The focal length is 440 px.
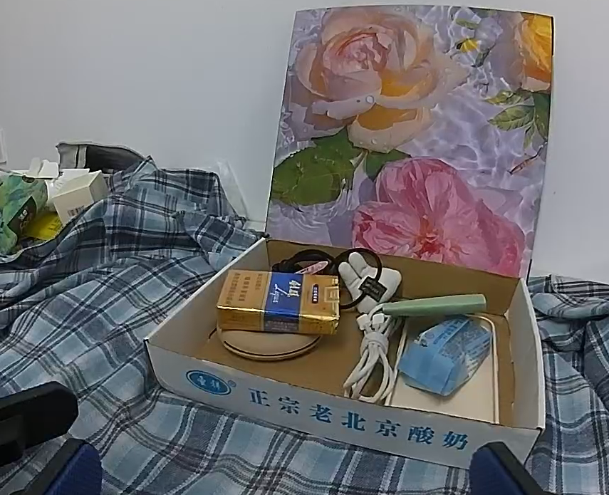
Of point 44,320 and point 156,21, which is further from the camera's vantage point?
point 156,21

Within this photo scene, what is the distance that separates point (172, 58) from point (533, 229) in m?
0.55

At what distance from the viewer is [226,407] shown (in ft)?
0.82

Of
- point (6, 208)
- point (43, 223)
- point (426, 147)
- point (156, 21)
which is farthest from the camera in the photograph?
point (156, 21)

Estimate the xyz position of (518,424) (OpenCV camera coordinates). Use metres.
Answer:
(0.129, 0.100, 0.223)

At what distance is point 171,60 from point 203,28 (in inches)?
2.99

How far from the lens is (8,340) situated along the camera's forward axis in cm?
32.4

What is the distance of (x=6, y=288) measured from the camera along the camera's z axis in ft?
1.23

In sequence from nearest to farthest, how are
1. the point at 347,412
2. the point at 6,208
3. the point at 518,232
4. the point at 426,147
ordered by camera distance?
the point at 347,412
the point at 518,232
the point at 426,147
the point at 6,208

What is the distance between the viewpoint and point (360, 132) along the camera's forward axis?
45.8 cm

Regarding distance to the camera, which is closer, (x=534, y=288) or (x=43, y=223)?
(x=534, y=288)

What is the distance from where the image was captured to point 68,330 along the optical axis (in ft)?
1.09

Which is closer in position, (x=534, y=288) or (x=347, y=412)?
(x=347, y=412)

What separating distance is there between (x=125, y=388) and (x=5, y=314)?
0.19 meters

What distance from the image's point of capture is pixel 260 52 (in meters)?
0.55

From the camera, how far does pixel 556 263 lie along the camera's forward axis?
0.47m

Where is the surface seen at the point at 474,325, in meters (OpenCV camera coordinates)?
(0.122, 0.053, 0.293)

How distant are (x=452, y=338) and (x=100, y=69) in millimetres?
720

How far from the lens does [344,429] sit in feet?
0.73

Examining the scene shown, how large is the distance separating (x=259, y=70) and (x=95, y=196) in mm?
273

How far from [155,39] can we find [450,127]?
47.3 centimetres

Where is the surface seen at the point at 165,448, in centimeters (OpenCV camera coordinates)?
(-8.0, 11.4, 22.3)

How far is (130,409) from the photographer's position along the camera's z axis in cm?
24.7
